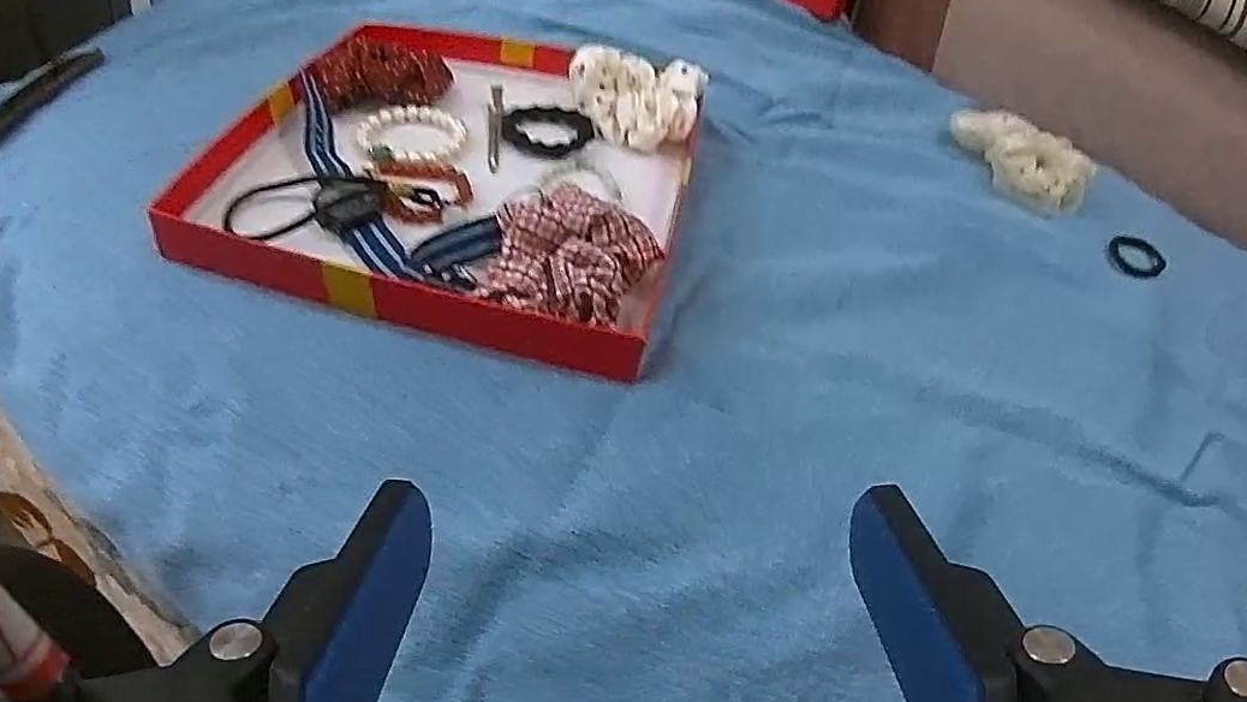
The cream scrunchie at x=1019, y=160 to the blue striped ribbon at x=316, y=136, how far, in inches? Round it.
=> Approx. 20 inches
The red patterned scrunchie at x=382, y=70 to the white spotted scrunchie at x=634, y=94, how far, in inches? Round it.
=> Approx. 6 inches
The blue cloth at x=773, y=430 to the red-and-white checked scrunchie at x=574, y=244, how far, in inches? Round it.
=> Approx. 5 inches
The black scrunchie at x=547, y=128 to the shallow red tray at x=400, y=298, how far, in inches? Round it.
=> Approx. 7 inches
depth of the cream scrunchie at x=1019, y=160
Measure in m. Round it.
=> Approx. 0.51 metres
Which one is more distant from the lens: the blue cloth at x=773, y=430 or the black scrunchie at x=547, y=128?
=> The black scrunchie
